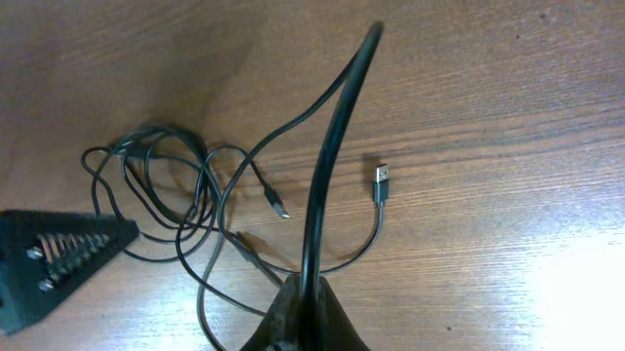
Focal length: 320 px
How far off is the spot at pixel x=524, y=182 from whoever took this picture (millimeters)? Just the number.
233
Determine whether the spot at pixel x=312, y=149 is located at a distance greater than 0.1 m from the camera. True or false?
true
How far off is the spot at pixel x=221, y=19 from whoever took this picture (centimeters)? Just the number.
28.5
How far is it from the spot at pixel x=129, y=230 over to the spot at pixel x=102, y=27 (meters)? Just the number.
0.226
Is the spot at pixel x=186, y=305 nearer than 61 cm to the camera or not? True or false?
true
